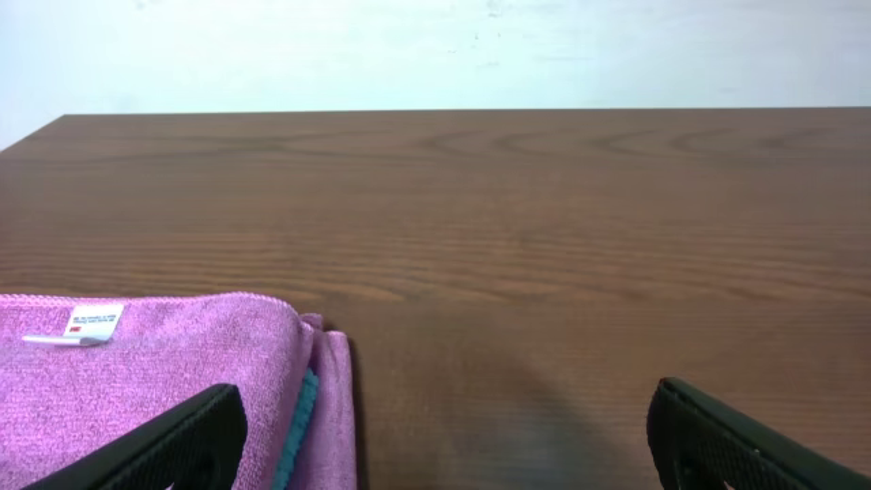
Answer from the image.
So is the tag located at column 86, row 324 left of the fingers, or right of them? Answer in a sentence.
I'm going with left.

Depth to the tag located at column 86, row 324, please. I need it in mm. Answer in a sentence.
It's roughly 198 millimetres from the lens.

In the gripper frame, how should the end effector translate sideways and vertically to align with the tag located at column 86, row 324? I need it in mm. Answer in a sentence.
It's 159 millimetres to the left and 47 millimetres down in the gripper's frame.

